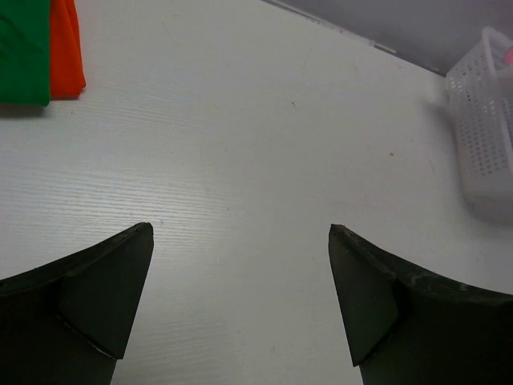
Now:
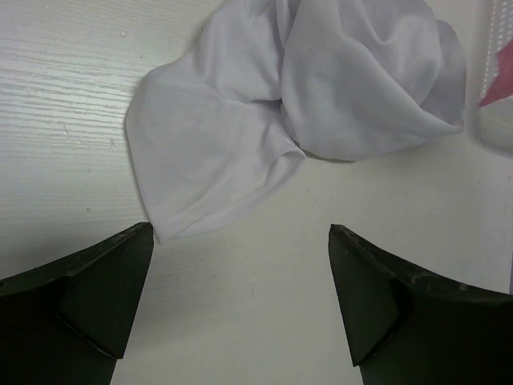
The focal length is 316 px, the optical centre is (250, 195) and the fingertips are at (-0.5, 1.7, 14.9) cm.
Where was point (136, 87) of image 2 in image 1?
[179, 183]
